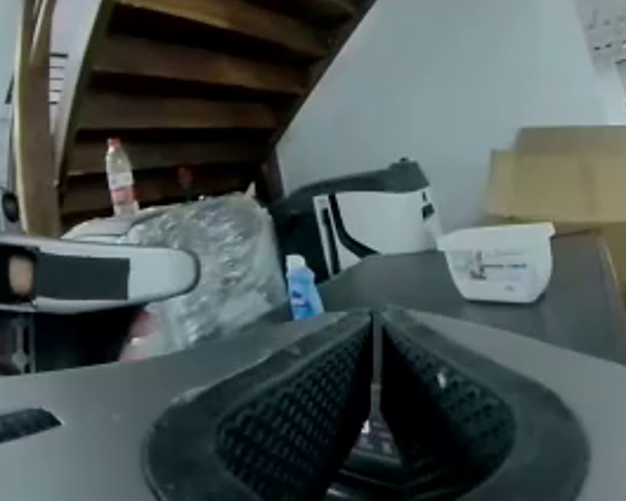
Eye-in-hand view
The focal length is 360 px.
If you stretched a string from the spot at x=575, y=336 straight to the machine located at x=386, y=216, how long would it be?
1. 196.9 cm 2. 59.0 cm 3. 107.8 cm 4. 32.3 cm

3. 107.8 cm

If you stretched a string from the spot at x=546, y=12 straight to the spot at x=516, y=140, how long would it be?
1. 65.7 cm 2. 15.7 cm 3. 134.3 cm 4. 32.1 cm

1. 65.7 cm

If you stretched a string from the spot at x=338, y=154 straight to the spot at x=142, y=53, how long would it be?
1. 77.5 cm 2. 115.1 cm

2. 115.1 cm

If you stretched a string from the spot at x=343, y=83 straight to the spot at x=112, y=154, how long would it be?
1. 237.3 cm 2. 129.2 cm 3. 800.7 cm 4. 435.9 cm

2. 129.2 cm

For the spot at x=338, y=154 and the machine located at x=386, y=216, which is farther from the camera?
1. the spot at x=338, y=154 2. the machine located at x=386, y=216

1. the spot at x=338, y=154

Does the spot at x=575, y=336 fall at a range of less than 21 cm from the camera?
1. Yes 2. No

2. No

